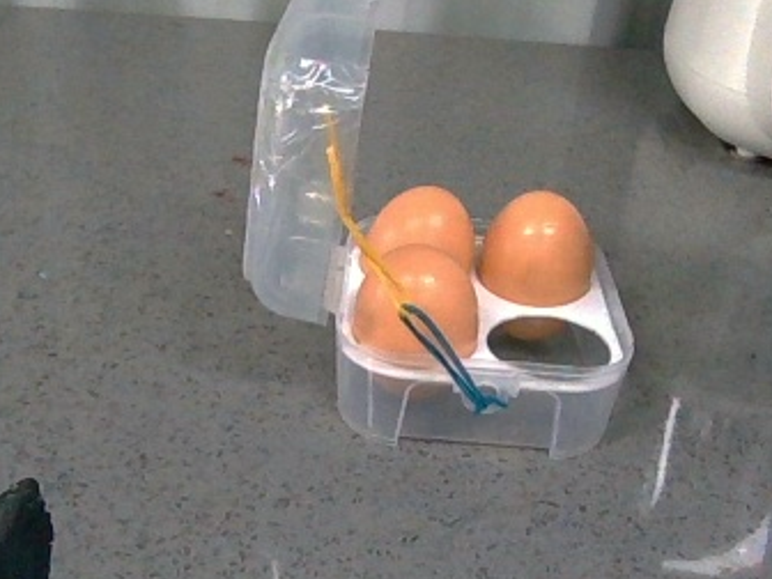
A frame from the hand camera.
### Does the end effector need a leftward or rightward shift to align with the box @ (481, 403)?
Right, I think.

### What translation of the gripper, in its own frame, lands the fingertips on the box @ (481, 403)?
Move the gripper 1.4 in to the right, 3.8 in down and 6.3 in forward.

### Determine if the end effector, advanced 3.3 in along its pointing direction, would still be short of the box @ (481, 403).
Yes

